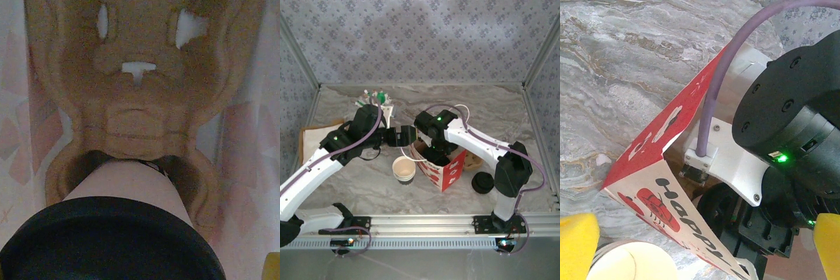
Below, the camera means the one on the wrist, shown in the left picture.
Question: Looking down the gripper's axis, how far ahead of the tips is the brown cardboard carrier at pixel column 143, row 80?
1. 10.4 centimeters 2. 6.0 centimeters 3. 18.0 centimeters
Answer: 1. 10.4 centimeters

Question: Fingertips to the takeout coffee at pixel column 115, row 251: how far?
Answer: 1.9 centimeters

